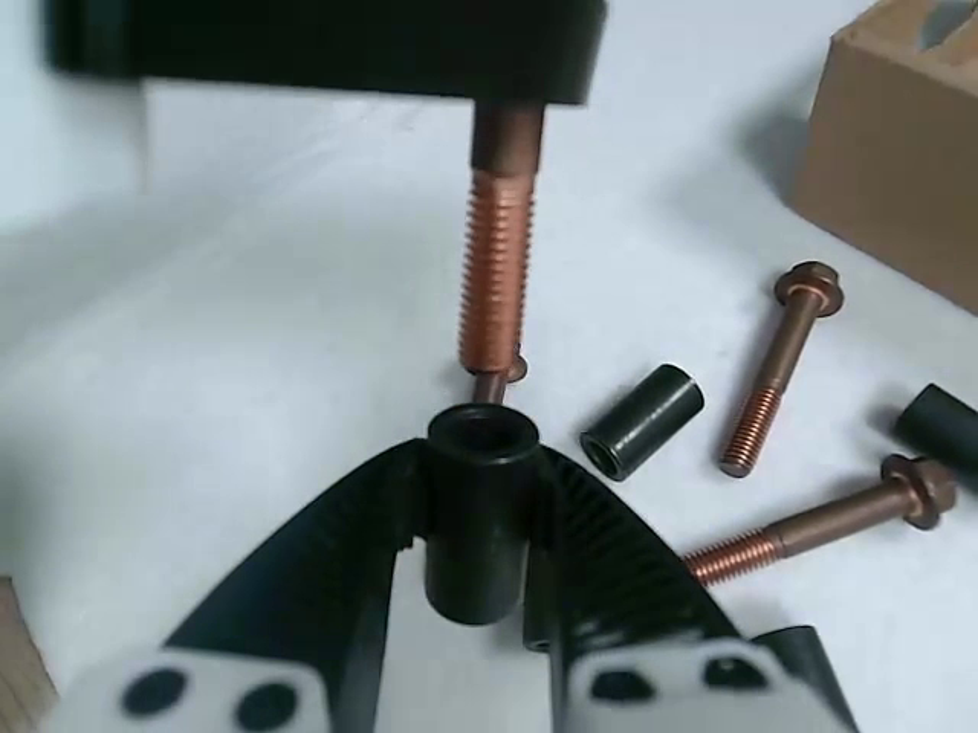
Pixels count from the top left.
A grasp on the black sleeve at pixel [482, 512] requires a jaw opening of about 19 millimetres.
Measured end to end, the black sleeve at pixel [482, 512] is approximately 39 millimetres.
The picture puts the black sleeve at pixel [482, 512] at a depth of 113 millimetres.
